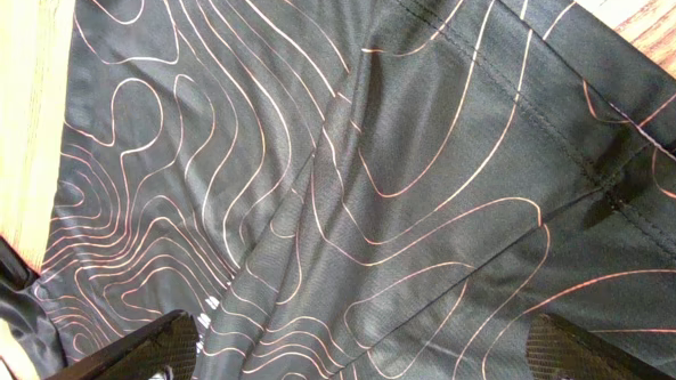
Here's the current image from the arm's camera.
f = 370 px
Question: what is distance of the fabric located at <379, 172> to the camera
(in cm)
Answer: Looking through the camera, the fabric located at <379, 172> is about 16.2cm away.

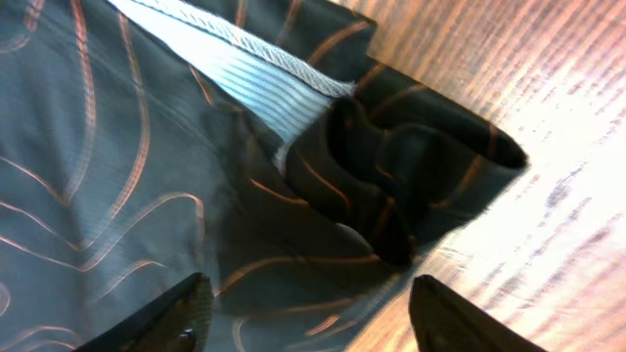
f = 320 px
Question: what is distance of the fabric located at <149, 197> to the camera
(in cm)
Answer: Looking through the camera, the fabric located at <149, 197> is about 11.8cm away.

